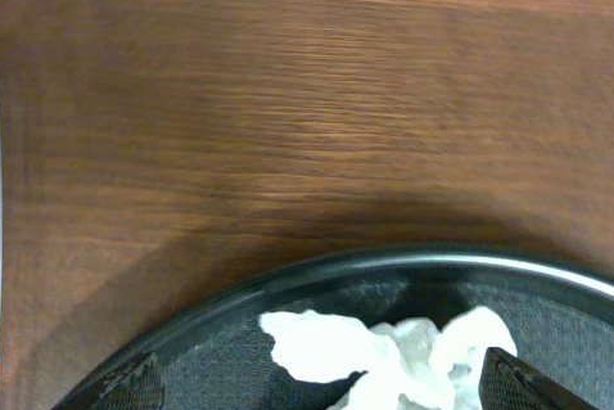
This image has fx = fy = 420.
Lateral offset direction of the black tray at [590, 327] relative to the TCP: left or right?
right
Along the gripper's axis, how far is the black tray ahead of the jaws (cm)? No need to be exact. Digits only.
6
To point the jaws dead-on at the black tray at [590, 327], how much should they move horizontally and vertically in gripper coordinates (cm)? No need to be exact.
right: 11, down: 4
